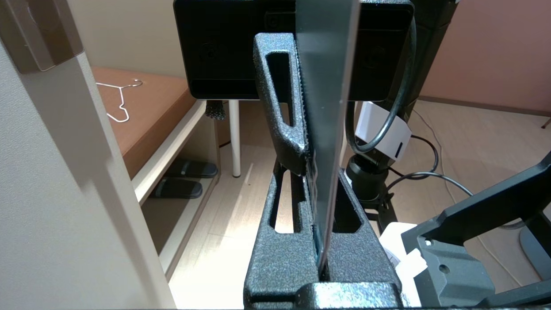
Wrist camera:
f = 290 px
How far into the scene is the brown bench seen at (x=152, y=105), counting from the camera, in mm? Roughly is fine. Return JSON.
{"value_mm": 957}
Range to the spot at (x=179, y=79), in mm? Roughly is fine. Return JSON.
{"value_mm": 1116}
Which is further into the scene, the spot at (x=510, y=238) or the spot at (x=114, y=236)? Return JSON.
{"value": "spot at (x=510, y=238)"}
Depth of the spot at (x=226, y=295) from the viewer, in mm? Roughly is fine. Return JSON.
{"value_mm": 1013}
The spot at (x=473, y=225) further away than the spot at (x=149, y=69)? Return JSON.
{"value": false}
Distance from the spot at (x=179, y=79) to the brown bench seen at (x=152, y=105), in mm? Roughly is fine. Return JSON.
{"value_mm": 205}
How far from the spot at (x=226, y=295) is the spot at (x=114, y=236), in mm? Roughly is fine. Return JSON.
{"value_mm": 622}
